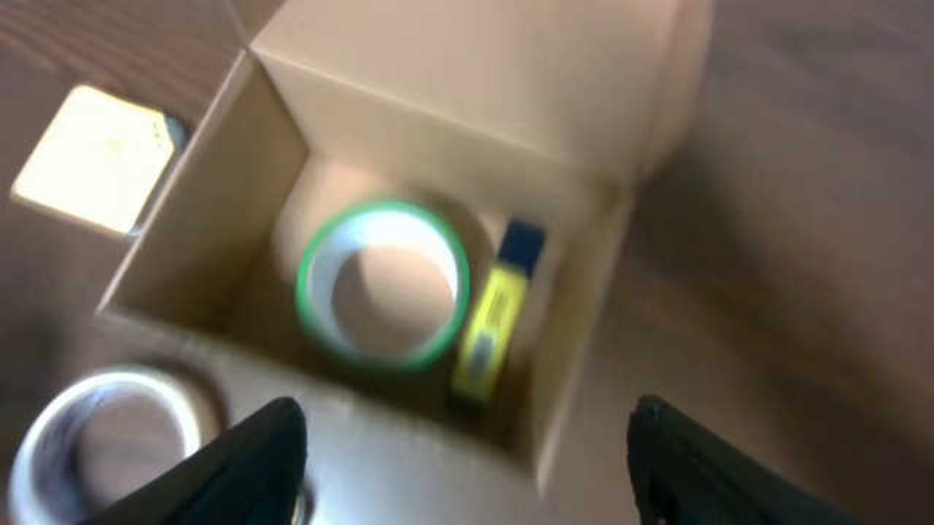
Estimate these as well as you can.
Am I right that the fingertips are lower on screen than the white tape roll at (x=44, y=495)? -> No.
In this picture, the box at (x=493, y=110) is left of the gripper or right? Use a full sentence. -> To bring the tool in line with the box at (x=493, y=110), nudge it right.
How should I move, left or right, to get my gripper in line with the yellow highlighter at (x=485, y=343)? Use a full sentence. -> To grasp the yellow highlighter at (x=485, y=343), the jaws have to slide right.
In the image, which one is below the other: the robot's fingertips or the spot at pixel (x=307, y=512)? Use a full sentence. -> The spot at pixel (x=307, y=512) appears below the robot's fingertips in the image.
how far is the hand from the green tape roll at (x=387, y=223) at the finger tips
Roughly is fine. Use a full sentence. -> The straight-line distance between the gripper tips and the green tape roll at (x=387, y=223) is 189 mm.
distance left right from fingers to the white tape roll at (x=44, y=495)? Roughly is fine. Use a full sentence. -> I need to move sideways to line up with the white tape roll at (x=44, y=495), and the move is 219 mm to the left.
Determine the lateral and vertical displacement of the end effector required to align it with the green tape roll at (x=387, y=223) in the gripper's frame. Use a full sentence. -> Aligning the claw with the green tape roll at (x=387, y=223) in the tool frame takes 44 mm to the left and 22 mm down.
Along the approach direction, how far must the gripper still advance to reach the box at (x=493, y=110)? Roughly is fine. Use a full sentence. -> In the pointing direction, the distance still to close between the jaws and the box at (x=493, y=110) is 153 mm.
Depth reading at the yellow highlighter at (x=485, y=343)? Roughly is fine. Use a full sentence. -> The yellow highlighter at (x=485, y=343) lies at roughly 270 mm from the camera.
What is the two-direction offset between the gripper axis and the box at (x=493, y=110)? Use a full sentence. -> The sideways and vertical offset from the gripper's axis to the box at (x=493, y=110) is 13 mm to the right and 44 mm up.
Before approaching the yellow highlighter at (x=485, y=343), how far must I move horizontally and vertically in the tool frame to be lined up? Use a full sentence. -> The in-plane displacement from the gripper axis to the yellow highlighter at (x=485, y=343) amounts to 12 mm to the right and 84 mm down.
